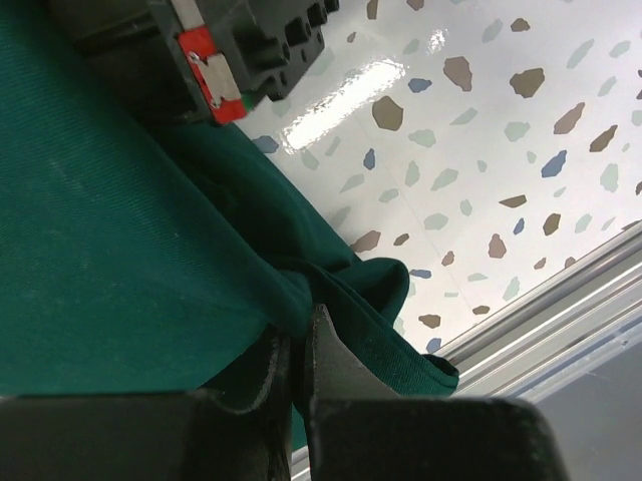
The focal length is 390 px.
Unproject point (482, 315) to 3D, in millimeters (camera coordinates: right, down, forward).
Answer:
(113, 52, 284)

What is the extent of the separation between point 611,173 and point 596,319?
13.2 centimetres

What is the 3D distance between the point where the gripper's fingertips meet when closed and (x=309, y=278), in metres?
0.023

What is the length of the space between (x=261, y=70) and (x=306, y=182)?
0.401 feet

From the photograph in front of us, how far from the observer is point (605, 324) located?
319 millimetres

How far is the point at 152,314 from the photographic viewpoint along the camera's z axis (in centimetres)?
18.8

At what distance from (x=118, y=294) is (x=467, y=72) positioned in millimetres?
201

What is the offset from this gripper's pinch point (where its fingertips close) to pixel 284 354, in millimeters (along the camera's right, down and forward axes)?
(-2, 3, -53)

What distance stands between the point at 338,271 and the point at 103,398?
173 millimetres

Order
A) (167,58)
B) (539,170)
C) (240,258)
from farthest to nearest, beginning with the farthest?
(539,170), (240,258), (167,58)

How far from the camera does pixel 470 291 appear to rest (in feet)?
0.885

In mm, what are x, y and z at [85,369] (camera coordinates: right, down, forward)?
(-131, 68, 210)

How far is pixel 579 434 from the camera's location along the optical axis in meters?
0.391

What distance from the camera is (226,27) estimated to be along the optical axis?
2.96 inches

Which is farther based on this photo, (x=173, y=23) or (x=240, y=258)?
(x=240, y=258)

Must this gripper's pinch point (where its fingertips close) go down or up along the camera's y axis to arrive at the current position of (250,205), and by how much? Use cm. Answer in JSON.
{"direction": "up", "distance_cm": 4.2}

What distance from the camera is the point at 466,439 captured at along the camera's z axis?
32 mm

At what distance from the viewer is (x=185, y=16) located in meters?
0.076

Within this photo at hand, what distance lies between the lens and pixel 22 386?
212 mm

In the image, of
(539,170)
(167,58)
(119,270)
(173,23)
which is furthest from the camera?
(539,170)

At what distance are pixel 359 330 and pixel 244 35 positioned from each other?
11.3 centimetres

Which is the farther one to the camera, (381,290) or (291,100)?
(381,290)

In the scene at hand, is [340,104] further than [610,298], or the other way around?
[610,298]

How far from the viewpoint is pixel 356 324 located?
0.157 m

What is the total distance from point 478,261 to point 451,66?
4.92 inches

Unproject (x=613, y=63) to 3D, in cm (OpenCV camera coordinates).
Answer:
(15.5, -9.8, 20.9)

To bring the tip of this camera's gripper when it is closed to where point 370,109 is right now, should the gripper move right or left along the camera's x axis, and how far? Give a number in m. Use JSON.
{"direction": "right", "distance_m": 0.030}
